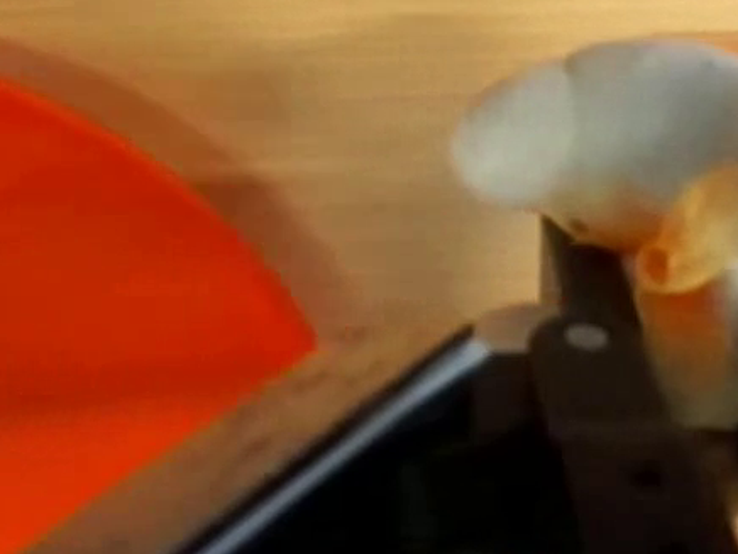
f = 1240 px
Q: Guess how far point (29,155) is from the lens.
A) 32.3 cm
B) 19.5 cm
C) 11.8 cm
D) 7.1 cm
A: B
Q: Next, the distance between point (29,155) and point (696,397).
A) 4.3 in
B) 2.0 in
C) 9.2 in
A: A
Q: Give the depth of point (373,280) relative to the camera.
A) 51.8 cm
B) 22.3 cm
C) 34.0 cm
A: B
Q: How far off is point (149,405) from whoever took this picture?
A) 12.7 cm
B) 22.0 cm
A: B
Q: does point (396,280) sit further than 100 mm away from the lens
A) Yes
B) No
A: A
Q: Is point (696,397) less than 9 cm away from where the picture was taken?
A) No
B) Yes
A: A
